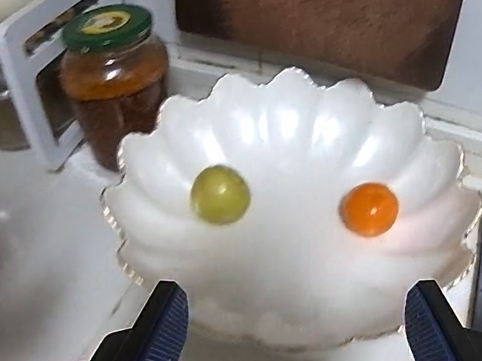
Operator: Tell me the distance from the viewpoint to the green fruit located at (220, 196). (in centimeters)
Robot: about 34.4 cm
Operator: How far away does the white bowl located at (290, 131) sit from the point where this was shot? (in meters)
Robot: about 0.438 m
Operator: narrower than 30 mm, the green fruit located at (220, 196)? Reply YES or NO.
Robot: NO
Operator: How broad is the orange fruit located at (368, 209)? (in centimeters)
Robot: about 4.6 cm
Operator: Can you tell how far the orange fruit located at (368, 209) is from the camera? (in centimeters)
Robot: about 35.3 cm
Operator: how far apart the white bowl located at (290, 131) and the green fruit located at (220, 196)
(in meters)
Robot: about 0.121 m
